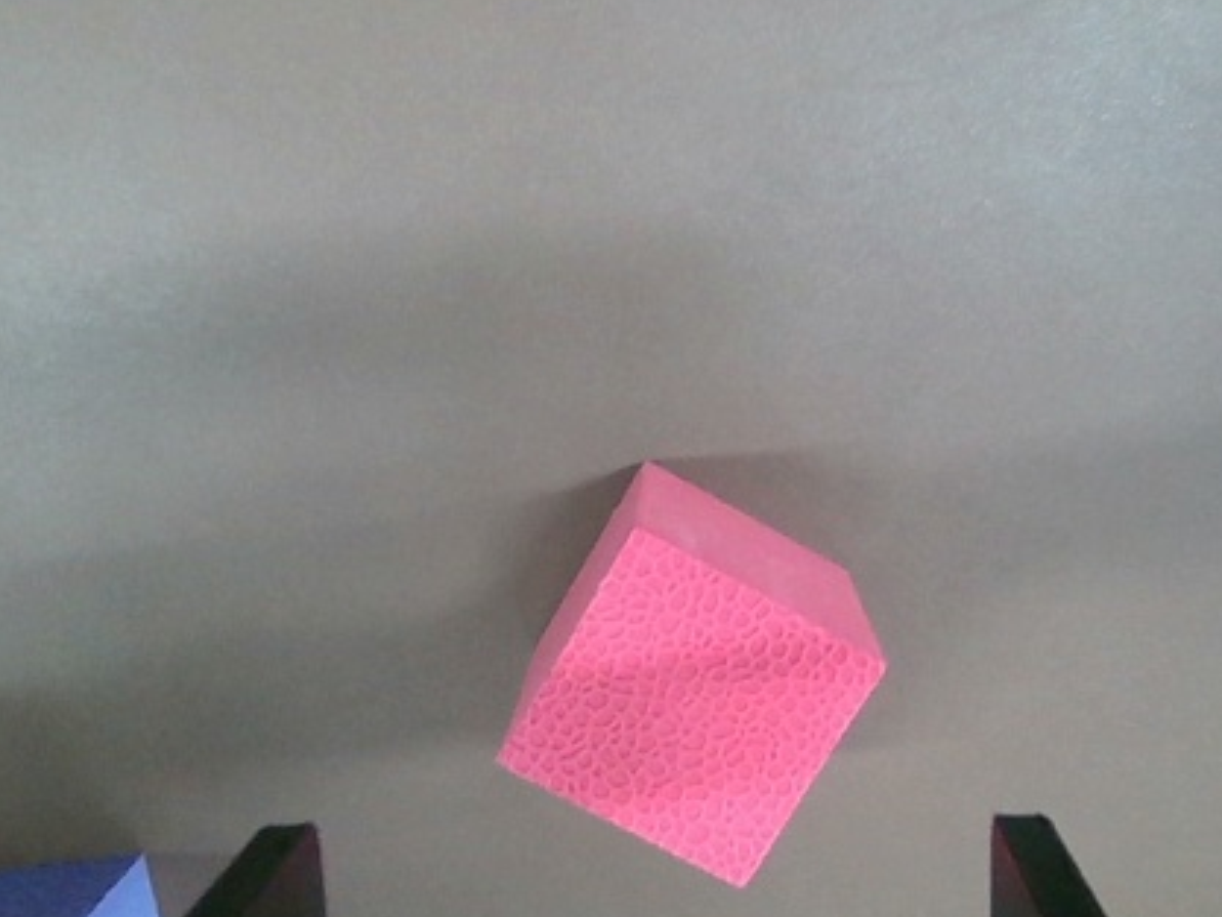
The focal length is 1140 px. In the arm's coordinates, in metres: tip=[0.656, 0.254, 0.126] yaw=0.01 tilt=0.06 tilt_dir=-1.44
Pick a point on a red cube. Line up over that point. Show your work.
Red cube: at (693, 710)
Spot straight below the gripper: (674, 660)
Offset right in the picture ≈ 0.004 m
Offset up in the picture ≈ -0.011 m
Picture right, in the arm's axes = (cos(yaw), sin(yaw)) = (cos(0.01), sin(0.01)) = (1.000, 0.010)
Picture up, in the arm's axes = (-sin(yaw), cos(yaw)) = (-0.010, 1.000)
Move = offset right × picture right + offset up × picture up = 0.004 × (1.000, 0.010) + (-0.011) × (-0.010, 1.000) = (0.004, -0.011) m
Target = tip + move = (0.656, 0.254) + (0.004, -0.011) = (0.660, 0.243) m
Length of the move = √(0.004² + (-0.011)²) = 0.012 m
Already lined up (within 0.02 m)? 0.012 < 0.02, so yes
